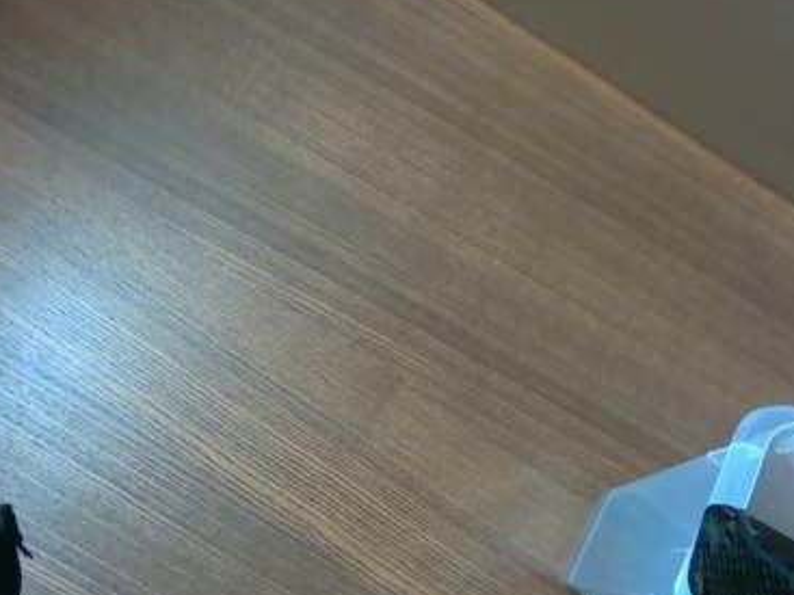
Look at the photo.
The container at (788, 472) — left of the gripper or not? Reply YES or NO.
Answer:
NO
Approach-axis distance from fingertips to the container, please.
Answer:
171 millimetres
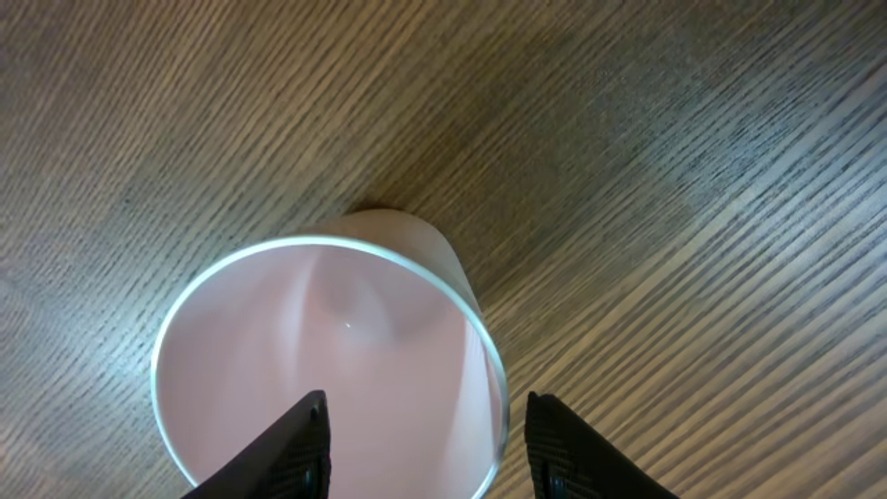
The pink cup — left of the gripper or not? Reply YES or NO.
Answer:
YES
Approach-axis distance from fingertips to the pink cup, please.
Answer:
72 millimetres
